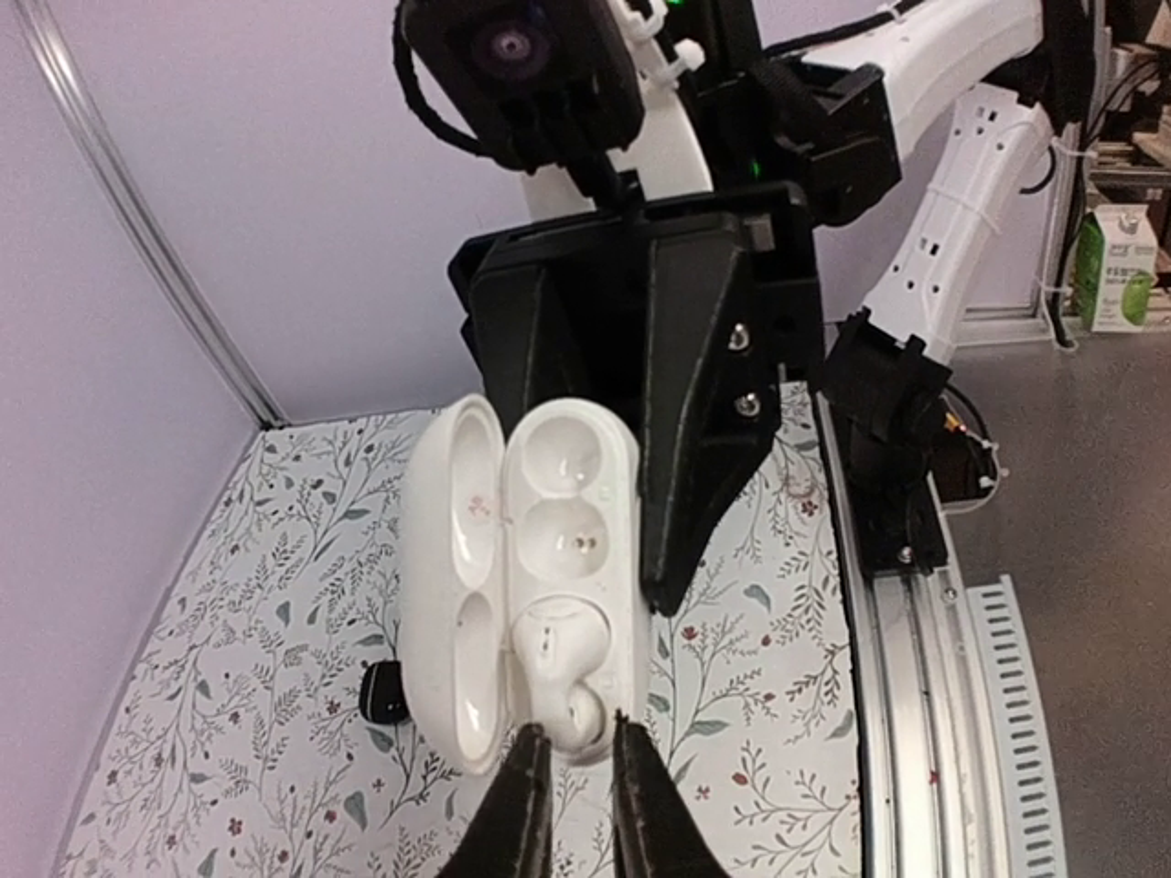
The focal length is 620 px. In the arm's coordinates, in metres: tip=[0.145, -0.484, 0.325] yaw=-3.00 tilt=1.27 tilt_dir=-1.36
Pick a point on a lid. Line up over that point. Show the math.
Lid: at (449, 567)
Going straight down, the gripper lands at: (582, 746)
Offset right in the picture ≈ -0.015 m
Offset up in the picture ≈ 0.022 m
Picture right, in the arm's axes = (cos(yaw), sin(yaw)) = (cos(-3.00), sin(-3.00)) = (-0.990, -0.141)
Picture up, in the arm's axes = (-sin(yaw), cos(yaw)) = (0.141, -0.990)
Move = offset right × picture right + offset up × picture up = -0.015 × (-0.990, -0.141) + 0.022 × (0.141, -0.990) = (0.018, -0.020) m
New position = tip + move = (0.145, -0.484) + (0.018, -0.020) = (0.163, -0.504) m
Distance to move = √(0.018² + (-0.020)²) = 0.027 m
Already lined up (within 0.02 m)? 0.027 ≥ 0.02, so no
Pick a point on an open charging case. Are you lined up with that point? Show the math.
Open charging case: at (568, 549)
Going straight down, the gripper lands at: (582, 746)
Offset right in the picture ≈ 0.001 m
Offset up in the picture ≈ 0.031 m
Picture right, in the arm's axes = (cos(yaw), sin(yaw)) = (cos(-3.00), sin(-3.00)) = (-0.990, -0.141)
Picture up, in the arm's axes = (-sin(yaw), cos(yaw)) = (0.141, -0.990)
Move = offset right × picture right + offset up × picture up = 0.001 × (-0.990, -0.141) + 0.031 × (0.141, -0.990) = (0.003, -0.031) m
New position = tip + move = (0.145, -0.484) + (0.003, -0.031) = (0.148, -0.515) m
Distance to move = √(0.003² + (-0.031)²) = 0.031 m
Lined up (within 0.02 m)? 0.031 ≥ 0.02, so no
